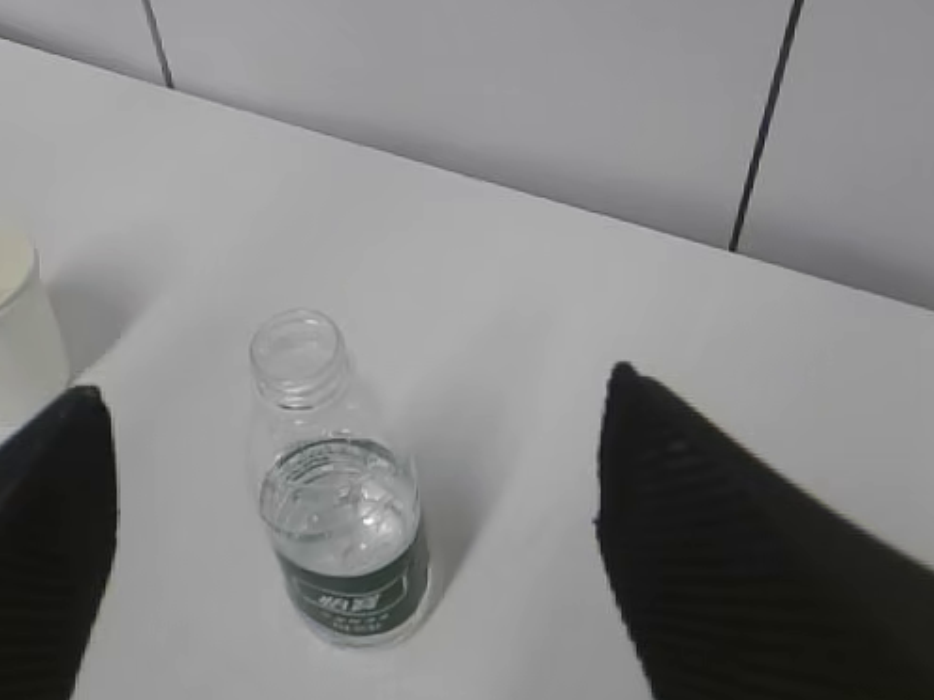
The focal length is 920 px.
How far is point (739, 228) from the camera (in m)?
0.537
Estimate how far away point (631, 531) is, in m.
0.108
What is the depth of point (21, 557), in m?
0.091
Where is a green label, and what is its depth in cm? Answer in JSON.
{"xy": [371, 604], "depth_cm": 34.2}
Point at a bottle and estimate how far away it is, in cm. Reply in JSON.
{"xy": [338, 497], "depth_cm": 31.0}
